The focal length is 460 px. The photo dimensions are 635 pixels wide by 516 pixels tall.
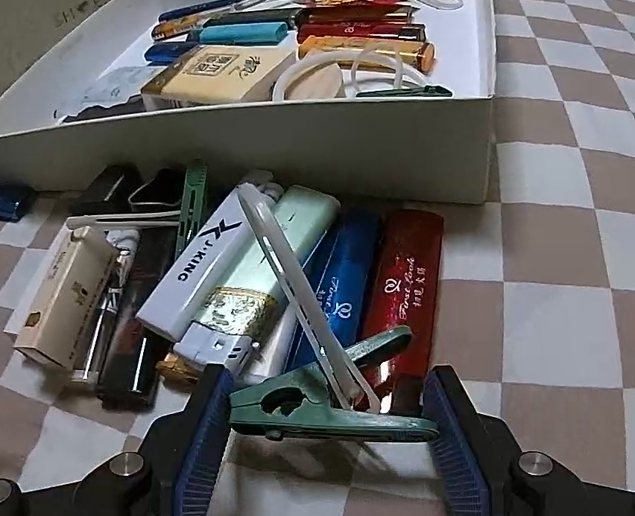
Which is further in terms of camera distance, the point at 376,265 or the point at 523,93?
the point at 523,93

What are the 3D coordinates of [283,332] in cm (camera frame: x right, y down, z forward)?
(-1.1, 2.4, 14.6)

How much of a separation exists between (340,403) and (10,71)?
475mm

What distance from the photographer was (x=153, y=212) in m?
0.182

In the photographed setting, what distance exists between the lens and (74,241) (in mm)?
164

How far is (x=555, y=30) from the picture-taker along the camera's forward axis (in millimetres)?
249

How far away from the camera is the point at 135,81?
0.273 meters

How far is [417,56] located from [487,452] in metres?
0.209

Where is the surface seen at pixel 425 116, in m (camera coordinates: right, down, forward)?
(0.035, -0.047, 0.143)

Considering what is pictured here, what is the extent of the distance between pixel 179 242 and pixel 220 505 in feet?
0.328

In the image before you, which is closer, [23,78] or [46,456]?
[46,456]

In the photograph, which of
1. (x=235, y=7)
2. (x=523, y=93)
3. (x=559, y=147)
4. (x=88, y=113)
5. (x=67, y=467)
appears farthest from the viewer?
(x=235, y=7)

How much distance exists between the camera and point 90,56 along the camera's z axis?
0.328 m

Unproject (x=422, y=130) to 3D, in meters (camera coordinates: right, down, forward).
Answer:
(0.036, -0.043, 0.149)

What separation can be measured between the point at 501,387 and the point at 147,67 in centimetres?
30.1

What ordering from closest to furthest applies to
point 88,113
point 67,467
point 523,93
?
point 67,467
point 523,93
point 88,113

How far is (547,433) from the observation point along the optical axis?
11.4cm

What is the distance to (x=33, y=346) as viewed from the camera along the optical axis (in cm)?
13.6

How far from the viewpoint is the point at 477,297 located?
149 mm

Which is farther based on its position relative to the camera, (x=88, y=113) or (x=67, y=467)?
(x=88, y=113)

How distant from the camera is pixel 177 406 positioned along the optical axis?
0.146 m

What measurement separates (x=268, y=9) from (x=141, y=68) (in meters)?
0.119

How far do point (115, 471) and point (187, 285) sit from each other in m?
0.085
